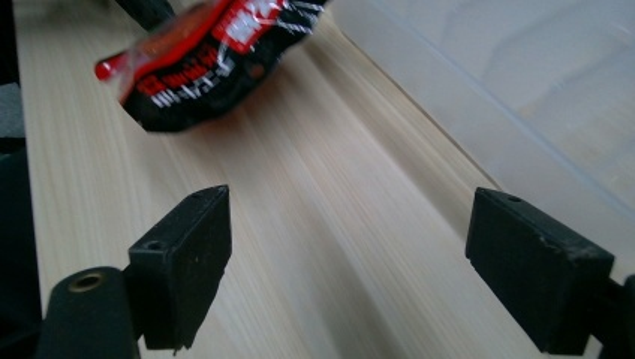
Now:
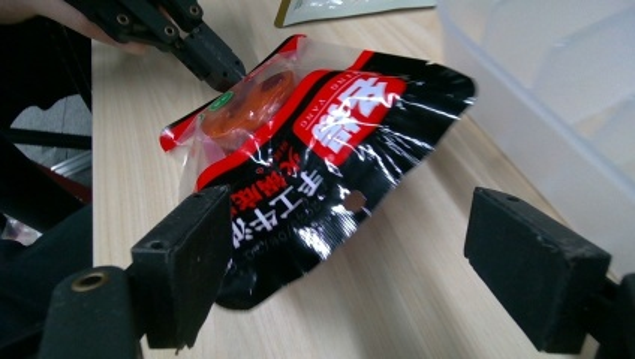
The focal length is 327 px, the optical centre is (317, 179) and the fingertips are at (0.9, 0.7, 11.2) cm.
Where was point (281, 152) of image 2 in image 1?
[202, 51]
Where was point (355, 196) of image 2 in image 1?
[258, 69]
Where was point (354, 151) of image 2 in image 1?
[257, 42]
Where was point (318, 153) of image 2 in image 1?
[231, 46]
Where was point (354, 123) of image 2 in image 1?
[257, 23]
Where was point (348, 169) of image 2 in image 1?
[253, 53]
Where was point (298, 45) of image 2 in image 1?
out of view
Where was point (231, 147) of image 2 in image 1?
[162, 54]
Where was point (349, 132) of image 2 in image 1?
[254, 29]
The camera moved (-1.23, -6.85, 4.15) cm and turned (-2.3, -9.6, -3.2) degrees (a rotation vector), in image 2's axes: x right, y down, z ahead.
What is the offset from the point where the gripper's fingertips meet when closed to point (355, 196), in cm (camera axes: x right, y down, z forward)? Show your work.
Same point in image 1: (258, 69)
Lens distortion: small
Without the rotation = (258, 69) rotated by (2.3, 9.6, 3.2) degrees = (320, 54)
Parallax in y = 54 - 196 = -142 px
Pixels from centre = 54 - 179 = -125 px
Depth = (focal length × move down - pixels from centre × move ahead) / parallax = (327 × (-6.85) - (-125) × 4.15) / (-142) = (-2239.95 - (-518.75)) / (-142) = -1721.2 / (-142) = 12.1 cm
Right of the camera = (x - centre x) × depth / focal length = (355 - 317) × 12.1 / 327 = 1.4 cm
Down from the camera = (y - centre y) × depth / focal length = (196 - 179) × 12.1 / 327 = 0.6 cm
Offset = (right, down, depth) - fingertips = (1.4, 0.6, 12.1) - (0.9, 0.7, 11.2) = (0.5, -0.1, 0.9) cm
Between the fingers? maybe
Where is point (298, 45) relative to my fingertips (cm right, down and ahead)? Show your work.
Same point in image 1: out of view, so can't triangulate
Estimated depth ≈ 19.4 cm
Right of the camera = (x - centre x) × depth / focal length = (298 - 317) × 19.4 / 327 = -1.1 cm
Down from the camera = (y - centre y) × depth / focal length = (45 - 179) × 19.4 / 327 = -7.9 cm
Offset = (right, down, depth) - fingertips = (-1.1, -7.9, 19.4) - (0.9, 0.7, 11.2) = (-2.0, -8.6, 8.2) cm
Between the fingers? no
